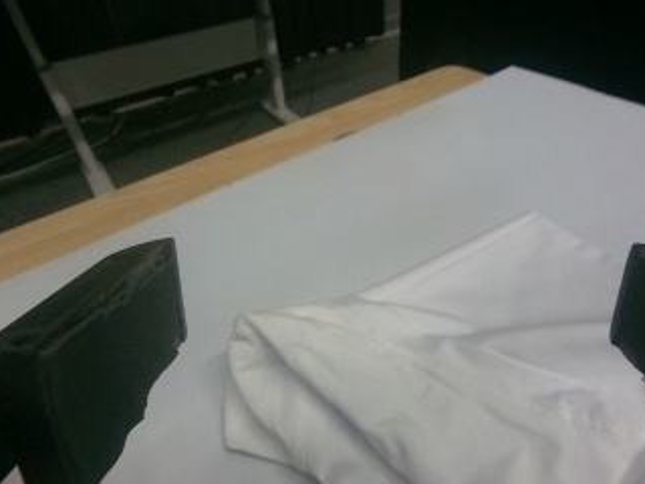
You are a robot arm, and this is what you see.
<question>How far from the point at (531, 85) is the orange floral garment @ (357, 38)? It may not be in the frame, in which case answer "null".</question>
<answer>null</answer>
<question>How do the point at (248, 174) and the garment @ (454, 372) compare, which is closer to the camera? It may not be in the frame, in which case answer "null".</question>
<answer>The garment @ (454, 372).</answer>
